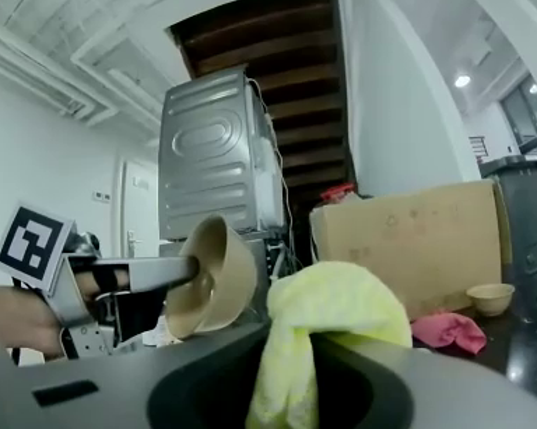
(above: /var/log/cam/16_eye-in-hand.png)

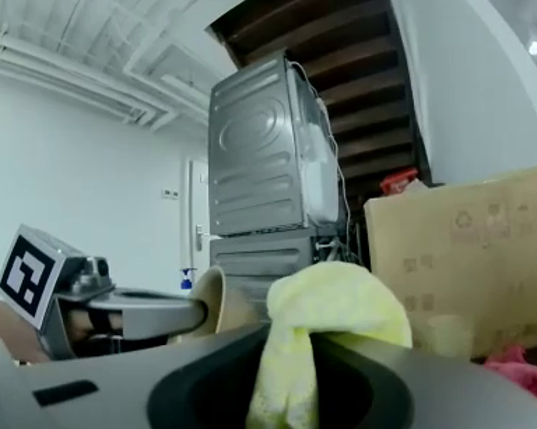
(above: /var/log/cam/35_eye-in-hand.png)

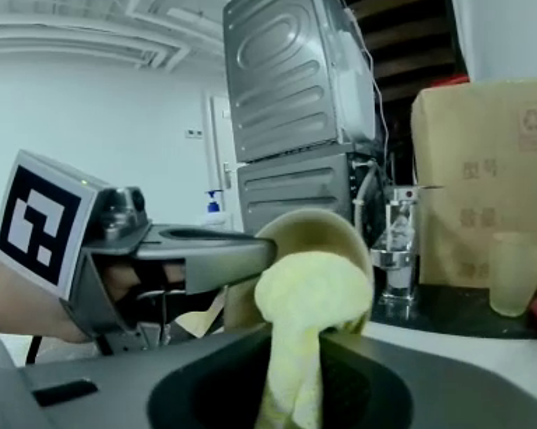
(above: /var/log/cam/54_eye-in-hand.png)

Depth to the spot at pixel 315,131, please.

63.4 centimetres

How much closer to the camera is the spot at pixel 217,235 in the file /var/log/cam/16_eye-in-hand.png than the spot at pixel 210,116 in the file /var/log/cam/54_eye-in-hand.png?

219.5 centimetres

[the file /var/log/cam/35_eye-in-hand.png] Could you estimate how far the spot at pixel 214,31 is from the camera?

129.5 centimetres

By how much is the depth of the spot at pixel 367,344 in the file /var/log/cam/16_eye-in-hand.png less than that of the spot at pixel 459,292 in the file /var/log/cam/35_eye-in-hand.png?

19.9 centimetres

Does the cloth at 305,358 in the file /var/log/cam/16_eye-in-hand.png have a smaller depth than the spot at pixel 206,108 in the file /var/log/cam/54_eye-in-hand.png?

yes

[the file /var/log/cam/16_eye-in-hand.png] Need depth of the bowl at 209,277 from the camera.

23.1 centimetres

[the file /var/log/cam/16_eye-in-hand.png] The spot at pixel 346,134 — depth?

179.7 centimetres

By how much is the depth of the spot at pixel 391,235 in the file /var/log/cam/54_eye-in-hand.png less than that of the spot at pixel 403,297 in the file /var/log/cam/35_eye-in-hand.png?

9.9 centimetres

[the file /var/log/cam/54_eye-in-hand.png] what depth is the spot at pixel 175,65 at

189.8 centimetres

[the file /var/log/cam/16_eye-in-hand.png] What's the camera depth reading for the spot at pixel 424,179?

87.5 centimetres

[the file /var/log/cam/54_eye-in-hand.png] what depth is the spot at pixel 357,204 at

60.5 centimetres

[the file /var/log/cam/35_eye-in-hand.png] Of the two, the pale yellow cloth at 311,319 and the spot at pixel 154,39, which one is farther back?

the spot at pixel 154,39

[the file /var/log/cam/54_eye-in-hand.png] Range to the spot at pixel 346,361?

6.8 centimetres

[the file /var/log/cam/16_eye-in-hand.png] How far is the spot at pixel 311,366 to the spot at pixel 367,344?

2.8 centimetres

